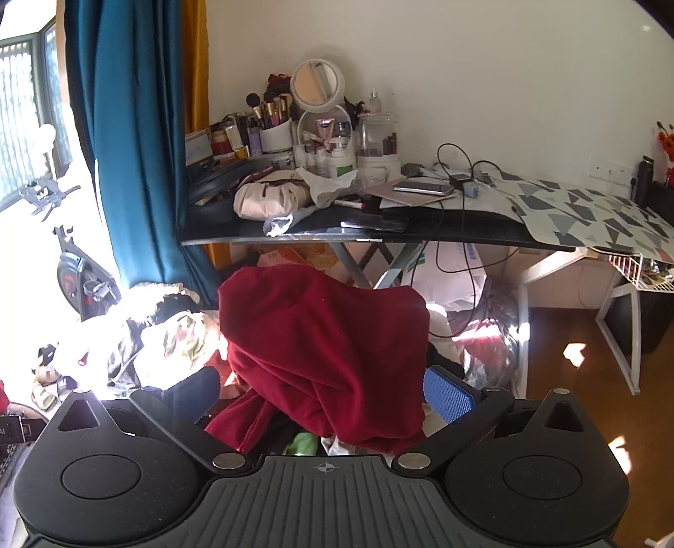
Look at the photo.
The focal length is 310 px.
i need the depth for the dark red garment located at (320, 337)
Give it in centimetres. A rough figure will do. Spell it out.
forty-seven centimetres
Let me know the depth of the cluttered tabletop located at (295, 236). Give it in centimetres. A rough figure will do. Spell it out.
seventy-eight centimetres
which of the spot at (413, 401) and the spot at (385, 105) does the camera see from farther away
the spot at (385, 105)
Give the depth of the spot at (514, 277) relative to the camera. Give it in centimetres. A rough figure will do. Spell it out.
one hundred sixteen centimetres
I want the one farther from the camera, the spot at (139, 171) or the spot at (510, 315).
the spot at (510, 315)
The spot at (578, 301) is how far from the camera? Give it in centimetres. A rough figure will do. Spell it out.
one hundred twenty-seven centimetres
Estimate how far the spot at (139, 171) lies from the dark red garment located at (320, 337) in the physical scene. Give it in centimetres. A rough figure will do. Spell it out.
sixty-four centimetres
